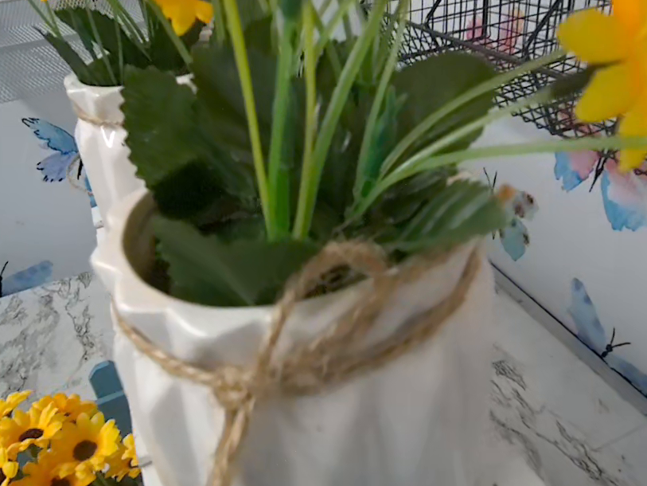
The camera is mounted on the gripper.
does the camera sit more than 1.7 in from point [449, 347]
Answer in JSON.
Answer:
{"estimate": true}
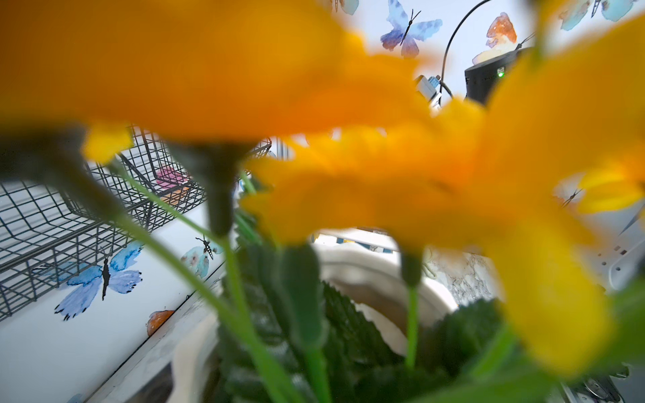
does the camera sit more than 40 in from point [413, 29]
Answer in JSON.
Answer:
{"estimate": false}
